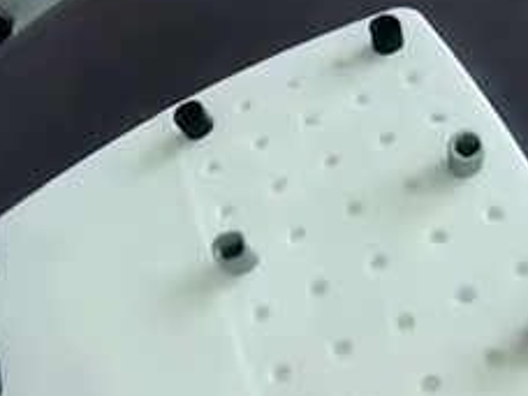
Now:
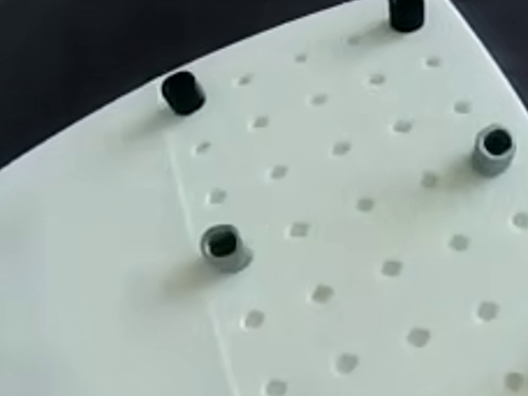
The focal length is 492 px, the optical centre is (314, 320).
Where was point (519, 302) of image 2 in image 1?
[495, 285]
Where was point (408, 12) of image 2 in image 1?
[387, 36]
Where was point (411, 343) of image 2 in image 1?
[399, 327]
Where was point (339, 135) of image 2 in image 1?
[330, 149]
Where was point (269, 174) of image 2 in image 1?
[271, 187]
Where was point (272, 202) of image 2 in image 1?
[273, 211]
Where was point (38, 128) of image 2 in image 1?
[64, 156]
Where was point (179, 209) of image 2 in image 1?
[193, 222]
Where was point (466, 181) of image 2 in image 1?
[444, 182]
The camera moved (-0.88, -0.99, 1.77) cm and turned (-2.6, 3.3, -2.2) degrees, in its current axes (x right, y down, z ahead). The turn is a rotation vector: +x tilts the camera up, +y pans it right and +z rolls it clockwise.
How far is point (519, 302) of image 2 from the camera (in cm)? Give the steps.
Same point in image 1: (495, 285)
Lens distortion: too large to triangulate
Estimated depth ≈ 12.5 cm
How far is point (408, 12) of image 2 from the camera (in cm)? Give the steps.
Same point in image 1: (387, 36)
Lens distortion: too large to triangulate
Estimated depth ≈ 14.1 cm
